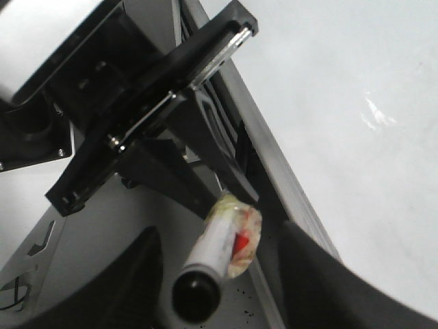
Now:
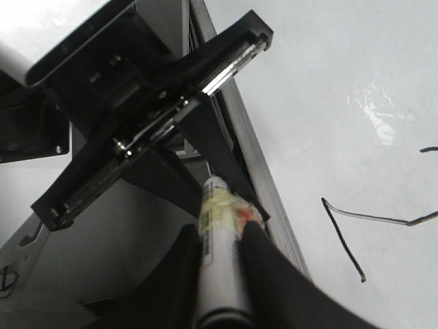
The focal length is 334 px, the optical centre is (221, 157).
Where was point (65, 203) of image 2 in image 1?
moved
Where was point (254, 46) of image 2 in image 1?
moved
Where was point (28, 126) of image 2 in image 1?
[29, 129]
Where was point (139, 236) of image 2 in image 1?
hidden
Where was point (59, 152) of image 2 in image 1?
[62, 155]
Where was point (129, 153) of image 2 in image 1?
moved
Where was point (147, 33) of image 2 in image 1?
moved
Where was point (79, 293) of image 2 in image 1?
hidden
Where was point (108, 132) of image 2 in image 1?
moved
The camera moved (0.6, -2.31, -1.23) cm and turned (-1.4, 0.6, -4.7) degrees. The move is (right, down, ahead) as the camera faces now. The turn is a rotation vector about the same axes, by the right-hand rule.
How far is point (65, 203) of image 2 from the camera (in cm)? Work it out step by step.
In image 1: it moved, so can't triangulate
Depth by eye ≈ 18.5 cm
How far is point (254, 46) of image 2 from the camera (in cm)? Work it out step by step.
In image 1: it moved, so can't triangulate
Depth by eye ≈ 17.0 cm
